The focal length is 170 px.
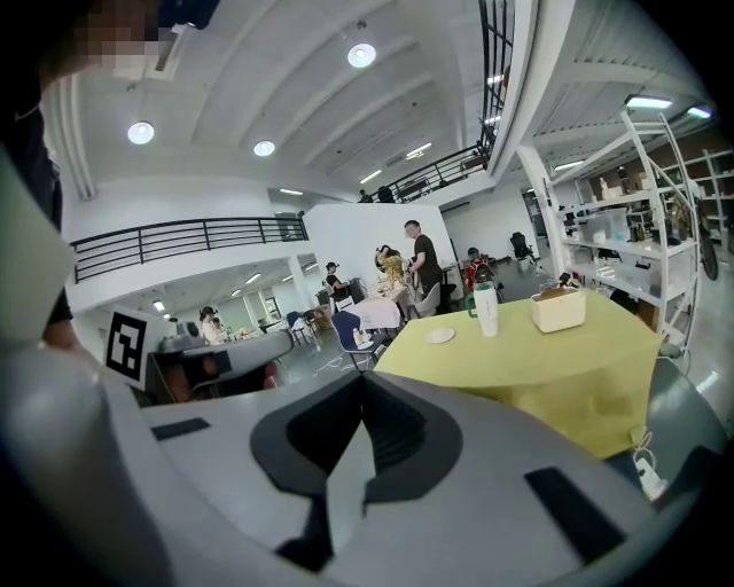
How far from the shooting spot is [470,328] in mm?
802

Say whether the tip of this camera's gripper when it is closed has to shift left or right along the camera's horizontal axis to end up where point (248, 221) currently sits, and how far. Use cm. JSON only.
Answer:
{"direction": "left", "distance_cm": 324.3}

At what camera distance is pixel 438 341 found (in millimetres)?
802

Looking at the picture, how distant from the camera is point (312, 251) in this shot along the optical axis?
5399mm

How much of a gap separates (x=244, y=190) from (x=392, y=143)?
6.090 metres

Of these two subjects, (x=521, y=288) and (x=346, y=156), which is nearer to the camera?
(x=521, y=288)

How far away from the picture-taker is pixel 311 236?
210.25 inches

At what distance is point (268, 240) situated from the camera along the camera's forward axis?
181.36 inches

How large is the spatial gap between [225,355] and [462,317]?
1117mm

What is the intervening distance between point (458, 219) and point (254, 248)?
20.413 ft

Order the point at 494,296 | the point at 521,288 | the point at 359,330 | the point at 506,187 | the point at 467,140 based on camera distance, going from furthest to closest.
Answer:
the point at 467,140, the point at 506,187, the point at 521,288, the point at 359,330, the point at 494,296

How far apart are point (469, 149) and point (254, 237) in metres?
6.830

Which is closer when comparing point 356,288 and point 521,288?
point 521,288

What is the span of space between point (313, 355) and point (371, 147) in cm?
774.6

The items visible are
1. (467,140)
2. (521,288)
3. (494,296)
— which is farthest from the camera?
(467,140)

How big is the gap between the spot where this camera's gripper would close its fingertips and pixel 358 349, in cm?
175.6

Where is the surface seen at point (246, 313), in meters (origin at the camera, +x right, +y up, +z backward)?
(-5.693, -1.223, -7.235)

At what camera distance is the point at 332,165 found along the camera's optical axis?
21.345 ft

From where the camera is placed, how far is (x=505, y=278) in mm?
3509

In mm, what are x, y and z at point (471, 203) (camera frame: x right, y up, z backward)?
(3540, 2813, -4870)

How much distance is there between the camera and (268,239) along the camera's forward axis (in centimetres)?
460.1

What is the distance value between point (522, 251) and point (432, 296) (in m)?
5.113

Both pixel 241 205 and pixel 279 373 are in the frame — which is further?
pixel 241 205

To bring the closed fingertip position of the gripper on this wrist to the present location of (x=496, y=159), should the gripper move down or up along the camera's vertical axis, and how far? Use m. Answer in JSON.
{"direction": "up", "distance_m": 2.884}

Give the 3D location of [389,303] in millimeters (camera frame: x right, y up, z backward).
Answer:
(299, -191, -2132)

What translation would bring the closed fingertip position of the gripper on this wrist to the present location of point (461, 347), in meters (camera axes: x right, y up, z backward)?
(0.430, -0.211, -0.573)

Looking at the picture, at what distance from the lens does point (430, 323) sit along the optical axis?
1054 mm
